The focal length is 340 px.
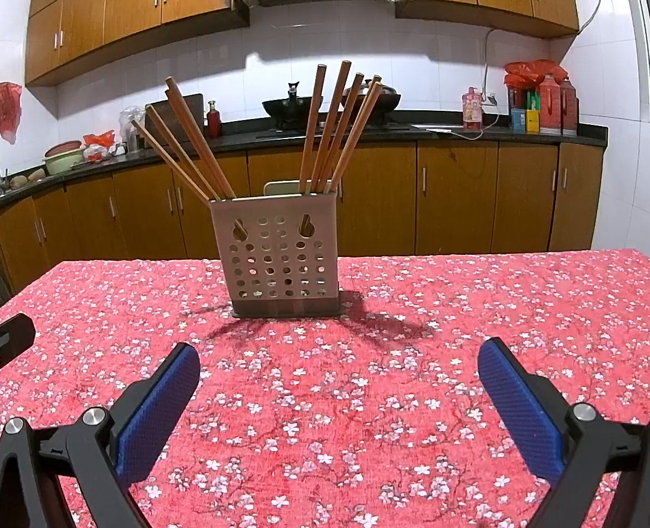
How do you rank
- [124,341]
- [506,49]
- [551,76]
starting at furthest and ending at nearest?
[506,49] > [551,76] > [124,341]

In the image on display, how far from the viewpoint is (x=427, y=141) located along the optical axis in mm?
1376

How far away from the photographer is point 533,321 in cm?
33.2

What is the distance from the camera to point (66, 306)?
1.338 feet

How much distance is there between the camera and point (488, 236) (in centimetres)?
155.9

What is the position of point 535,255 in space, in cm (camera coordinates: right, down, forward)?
(36.1, -1.1, 49.6)

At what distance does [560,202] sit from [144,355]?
1.904 metres

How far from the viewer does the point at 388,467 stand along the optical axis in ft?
0.657

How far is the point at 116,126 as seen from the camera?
185.4 cm

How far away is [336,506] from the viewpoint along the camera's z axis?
0.574ft

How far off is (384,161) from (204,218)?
0.884 m

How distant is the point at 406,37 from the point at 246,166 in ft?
4.151

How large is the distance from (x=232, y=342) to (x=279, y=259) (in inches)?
4.03

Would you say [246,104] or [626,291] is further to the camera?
[246,104]

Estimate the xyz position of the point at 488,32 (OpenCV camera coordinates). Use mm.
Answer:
(1038, -1476, 1583)

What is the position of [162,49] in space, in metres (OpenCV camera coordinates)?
(-1.077, -1.367, 1.662)

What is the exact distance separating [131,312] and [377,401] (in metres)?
0.339

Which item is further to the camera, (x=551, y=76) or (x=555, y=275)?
(x=551, y=76)

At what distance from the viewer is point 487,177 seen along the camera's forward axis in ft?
4.703

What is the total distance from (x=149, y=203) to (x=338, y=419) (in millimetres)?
1593

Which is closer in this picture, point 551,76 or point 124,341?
point 124,341

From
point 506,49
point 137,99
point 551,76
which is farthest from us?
point 137,99

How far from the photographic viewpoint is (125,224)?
1545 mm
